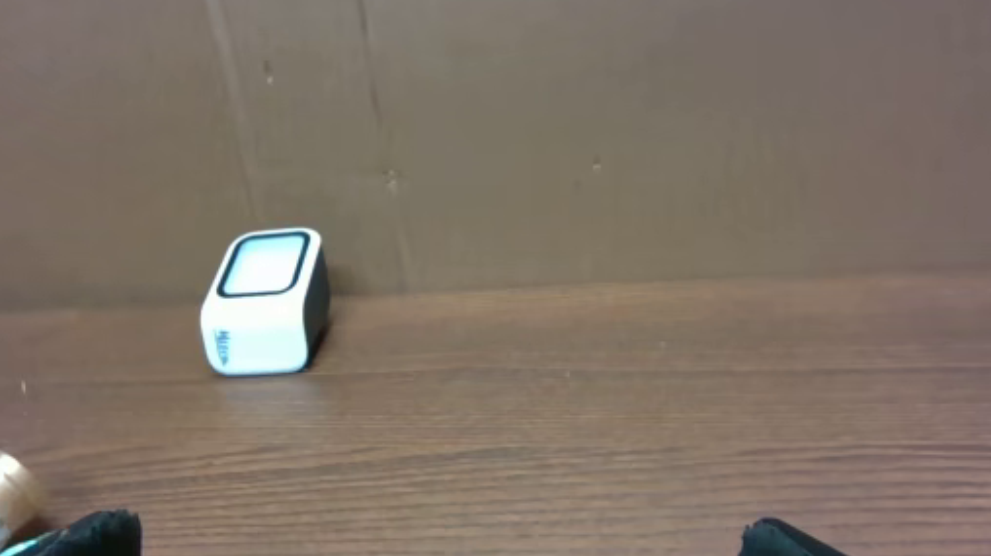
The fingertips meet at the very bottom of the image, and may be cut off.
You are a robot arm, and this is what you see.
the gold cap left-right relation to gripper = left
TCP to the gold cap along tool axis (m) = 0.210
